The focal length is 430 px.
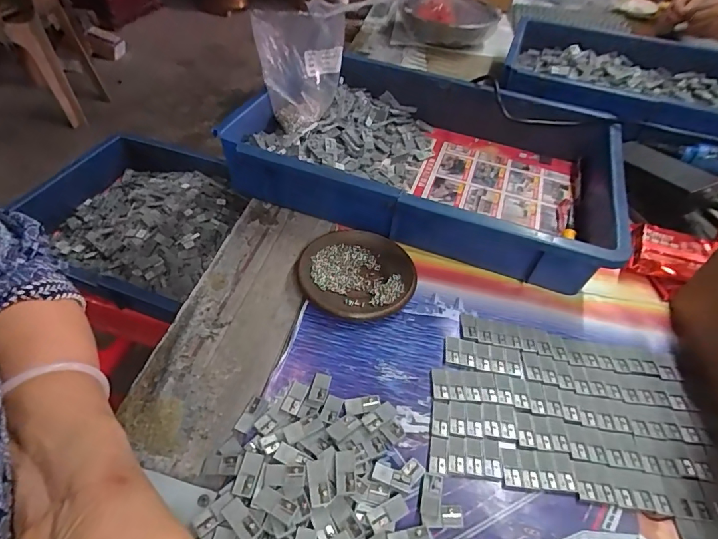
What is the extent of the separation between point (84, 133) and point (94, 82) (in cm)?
37.1

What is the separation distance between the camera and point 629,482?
0.321m

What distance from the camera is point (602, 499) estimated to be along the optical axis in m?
0.313

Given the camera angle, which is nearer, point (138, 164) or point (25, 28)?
point (138, 164)

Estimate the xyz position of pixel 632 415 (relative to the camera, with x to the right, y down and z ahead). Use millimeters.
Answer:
(226, 121, 358)

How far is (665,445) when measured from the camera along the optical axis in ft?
1.122

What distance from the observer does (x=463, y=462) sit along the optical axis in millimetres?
323

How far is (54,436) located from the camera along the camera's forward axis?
0.221 metres

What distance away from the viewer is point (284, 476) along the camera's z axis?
0.293m

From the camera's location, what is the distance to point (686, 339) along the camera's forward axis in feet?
1.341

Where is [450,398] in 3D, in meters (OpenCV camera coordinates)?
(0.075, 0.107, 0.357)

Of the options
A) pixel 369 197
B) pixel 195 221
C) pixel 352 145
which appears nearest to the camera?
pixel 369 197

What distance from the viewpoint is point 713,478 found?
0.328 m

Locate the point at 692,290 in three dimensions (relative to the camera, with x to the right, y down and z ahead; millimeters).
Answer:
(319, 20, 414)

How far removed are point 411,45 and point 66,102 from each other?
153.5cm

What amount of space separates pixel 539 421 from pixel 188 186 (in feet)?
2.011

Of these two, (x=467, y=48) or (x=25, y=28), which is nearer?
(x=467, y=48)

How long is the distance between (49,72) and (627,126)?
2.029 m

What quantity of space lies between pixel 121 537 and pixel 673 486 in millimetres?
365

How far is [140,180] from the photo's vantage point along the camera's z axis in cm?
75.7

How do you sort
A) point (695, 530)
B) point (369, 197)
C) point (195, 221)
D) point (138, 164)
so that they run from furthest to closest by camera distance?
point (138, 164) → point (195, 221) → point (369, 197) → point (695, 530)

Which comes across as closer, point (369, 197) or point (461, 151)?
point (369, 197)

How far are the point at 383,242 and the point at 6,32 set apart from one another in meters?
1.897
